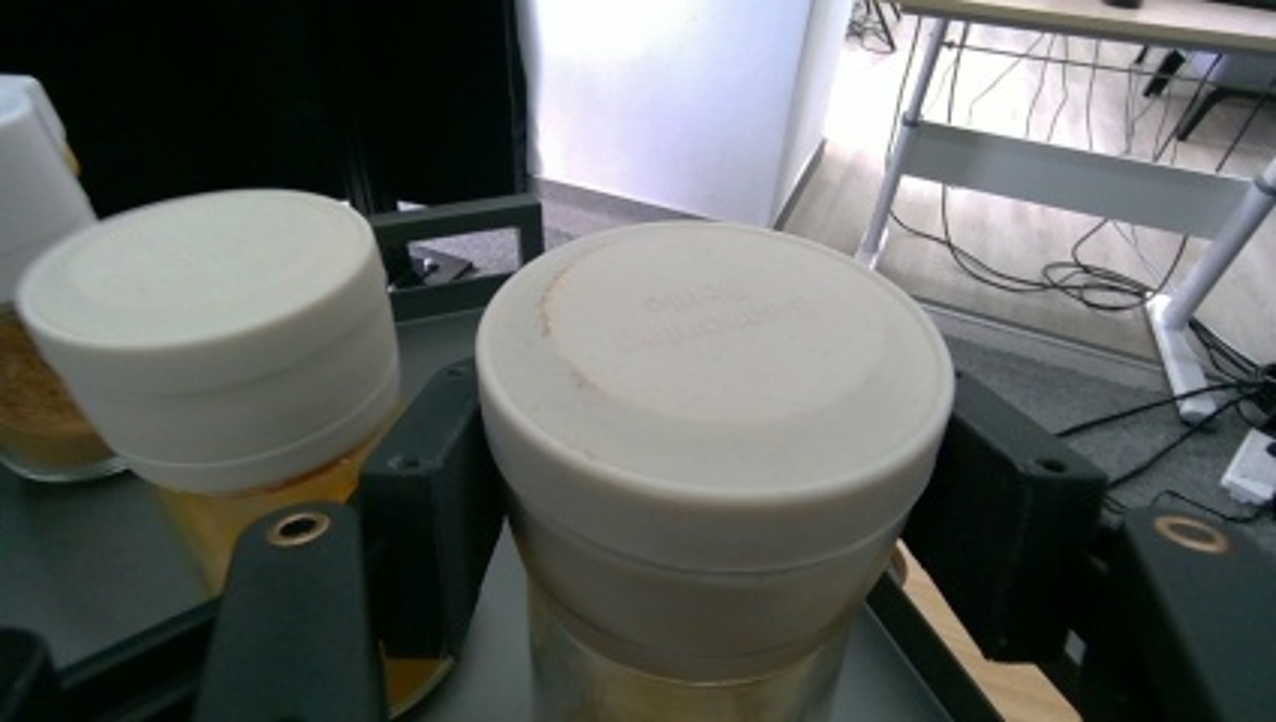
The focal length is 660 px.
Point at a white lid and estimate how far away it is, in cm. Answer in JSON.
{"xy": [714, 368], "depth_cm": 7.4}
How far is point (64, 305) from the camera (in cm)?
9.8
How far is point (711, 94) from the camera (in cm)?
147.8
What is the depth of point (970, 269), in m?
1.770
